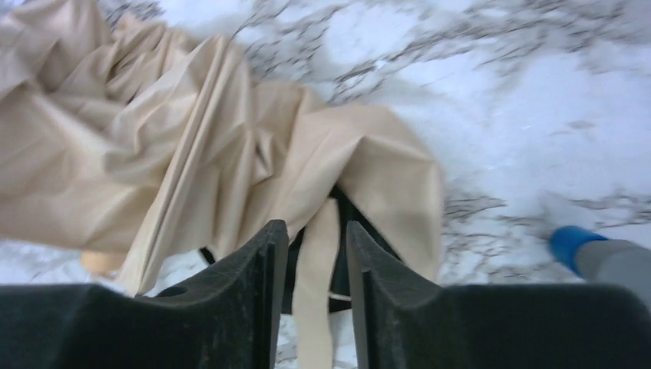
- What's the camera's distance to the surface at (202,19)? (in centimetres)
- 26.9 cm
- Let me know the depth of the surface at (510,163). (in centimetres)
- 22.4 cm
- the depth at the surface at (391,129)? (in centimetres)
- 18.4 cm
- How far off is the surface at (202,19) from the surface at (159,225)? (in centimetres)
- 18.2 cm
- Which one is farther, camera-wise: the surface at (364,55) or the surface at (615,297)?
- the surface at (364,55)
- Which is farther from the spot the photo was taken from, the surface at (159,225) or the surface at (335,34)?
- the surface at (335,34)
